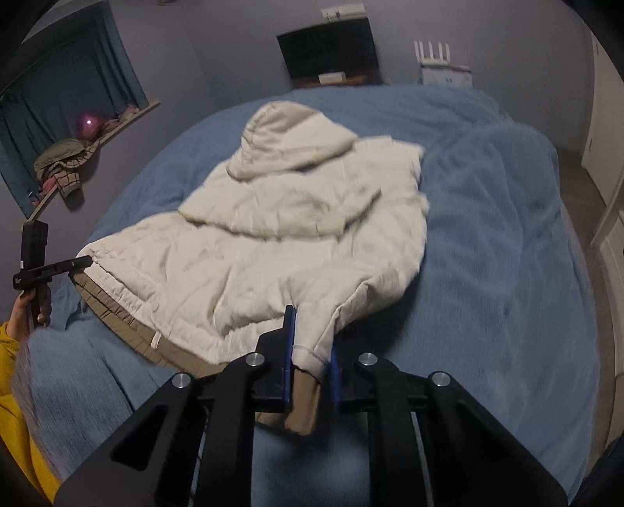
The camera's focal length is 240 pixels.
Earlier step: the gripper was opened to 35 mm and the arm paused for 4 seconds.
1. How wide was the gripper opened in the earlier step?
35 mm
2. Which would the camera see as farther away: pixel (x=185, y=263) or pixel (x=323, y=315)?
pixel (x=185, y=263)
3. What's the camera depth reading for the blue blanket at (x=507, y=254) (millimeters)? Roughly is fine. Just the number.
205
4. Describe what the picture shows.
A black gripper holds the edge of a cream hooded jacket spread on a blue cover, while a person in a yellow sleeve holds another black gripper at the left.
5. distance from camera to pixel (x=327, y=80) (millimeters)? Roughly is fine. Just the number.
1383
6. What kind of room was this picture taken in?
A bedroom
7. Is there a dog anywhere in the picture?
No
